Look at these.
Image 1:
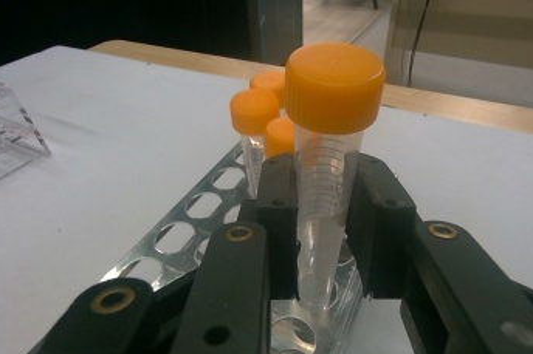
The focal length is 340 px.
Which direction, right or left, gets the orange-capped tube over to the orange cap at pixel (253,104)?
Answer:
left
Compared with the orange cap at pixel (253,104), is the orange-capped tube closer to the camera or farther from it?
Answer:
closer
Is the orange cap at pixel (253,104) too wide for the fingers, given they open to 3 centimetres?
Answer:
nope
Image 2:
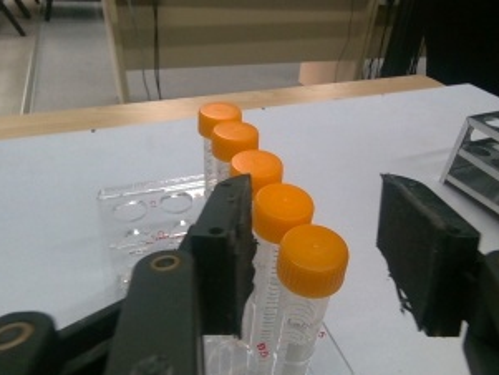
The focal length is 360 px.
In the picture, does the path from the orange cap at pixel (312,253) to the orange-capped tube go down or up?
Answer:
up
